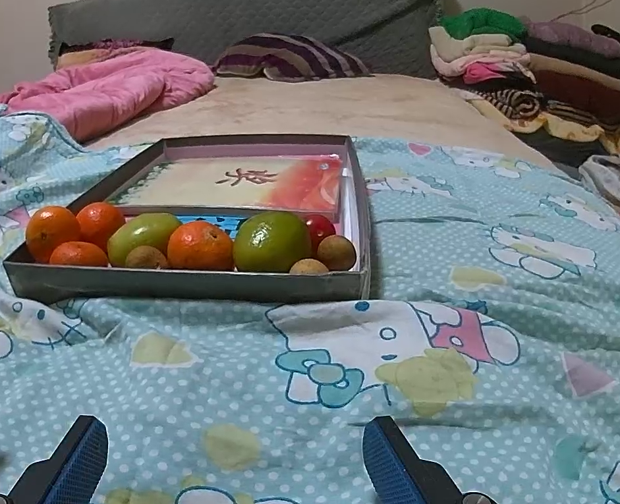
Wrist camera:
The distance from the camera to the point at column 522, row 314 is 20 cm.
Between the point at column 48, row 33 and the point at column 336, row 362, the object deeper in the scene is the point at column 48, row 33.
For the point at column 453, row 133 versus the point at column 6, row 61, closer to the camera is the point at column 453, row 133.
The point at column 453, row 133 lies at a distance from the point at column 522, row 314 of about 56 cm.
